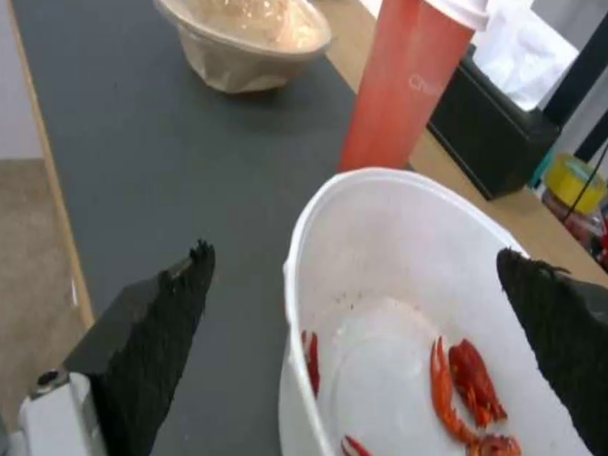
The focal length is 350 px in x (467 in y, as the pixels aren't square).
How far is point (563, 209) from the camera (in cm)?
77.5
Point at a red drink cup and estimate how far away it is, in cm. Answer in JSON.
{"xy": [423, 36], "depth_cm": 26.5}
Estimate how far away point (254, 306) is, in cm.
27.3
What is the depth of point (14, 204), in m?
1.05
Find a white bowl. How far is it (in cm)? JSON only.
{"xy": [233, 60], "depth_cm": 36.4}
